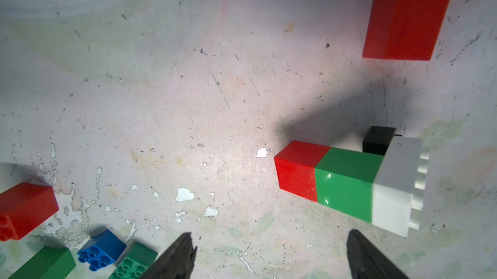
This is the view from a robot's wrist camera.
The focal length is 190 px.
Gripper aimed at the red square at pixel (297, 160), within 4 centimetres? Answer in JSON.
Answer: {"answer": true}
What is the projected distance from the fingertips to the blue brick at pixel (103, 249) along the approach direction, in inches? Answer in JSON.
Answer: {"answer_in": 2.9}
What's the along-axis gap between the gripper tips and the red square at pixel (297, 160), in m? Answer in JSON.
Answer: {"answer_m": 0.052}
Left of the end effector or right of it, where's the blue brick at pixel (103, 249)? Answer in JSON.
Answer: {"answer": "left"}
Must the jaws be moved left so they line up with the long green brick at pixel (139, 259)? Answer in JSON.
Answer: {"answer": true}
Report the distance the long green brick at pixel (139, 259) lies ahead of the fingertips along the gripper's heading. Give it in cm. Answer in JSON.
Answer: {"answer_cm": 7.4}
